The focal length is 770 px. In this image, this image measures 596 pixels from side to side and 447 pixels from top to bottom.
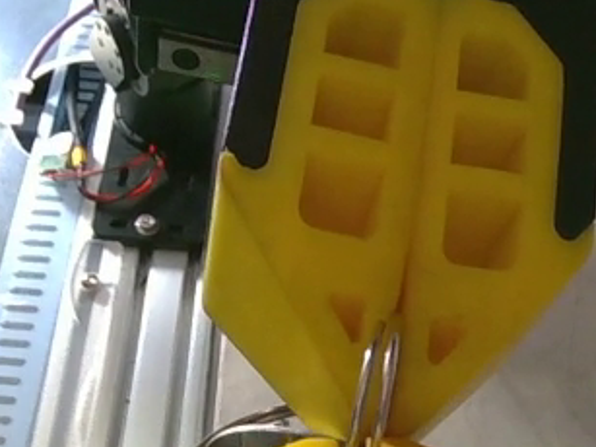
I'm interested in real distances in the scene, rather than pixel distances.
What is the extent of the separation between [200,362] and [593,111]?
376 millimetres

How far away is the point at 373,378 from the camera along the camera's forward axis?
90mm

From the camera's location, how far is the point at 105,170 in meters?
0.50

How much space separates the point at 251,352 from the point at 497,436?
38.4cm

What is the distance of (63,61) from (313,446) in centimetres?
51.4

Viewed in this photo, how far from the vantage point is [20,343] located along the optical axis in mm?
448

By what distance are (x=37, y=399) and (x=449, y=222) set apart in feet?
1.26

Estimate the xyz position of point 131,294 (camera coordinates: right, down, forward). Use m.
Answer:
(-0.100, 0.042, 0.470)

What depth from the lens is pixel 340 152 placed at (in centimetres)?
9.6

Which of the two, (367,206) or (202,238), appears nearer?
(367,206)

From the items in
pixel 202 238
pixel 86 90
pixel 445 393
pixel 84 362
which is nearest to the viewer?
pixel 445 393

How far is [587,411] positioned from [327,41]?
42.3cm

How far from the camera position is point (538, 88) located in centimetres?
10.3

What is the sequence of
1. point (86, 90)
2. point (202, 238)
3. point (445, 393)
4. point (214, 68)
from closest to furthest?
point (445, 393) < point (214, 68) < point (202, 238) < point (86, 90)

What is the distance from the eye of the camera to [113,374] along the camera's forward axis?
444mm

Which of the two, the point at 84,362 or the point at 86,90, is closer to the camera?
the point at 84,362

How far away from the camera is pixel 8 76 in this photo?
541 mm

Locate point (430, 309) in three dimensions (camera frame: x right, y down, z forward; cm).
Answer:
(1.6, 1.0, 9.3)

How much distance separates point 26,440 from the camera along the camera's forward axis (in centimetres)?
42.2

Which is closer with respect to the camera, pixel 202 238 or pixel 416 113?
pixel 416 113

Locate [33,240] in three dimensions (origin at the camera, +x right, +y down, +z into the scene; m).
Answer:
(-0.162, 0.010, 0.482)

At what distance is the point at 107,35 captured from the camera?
41.3 cm

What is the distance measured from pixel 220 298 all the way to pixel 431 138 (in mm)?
35
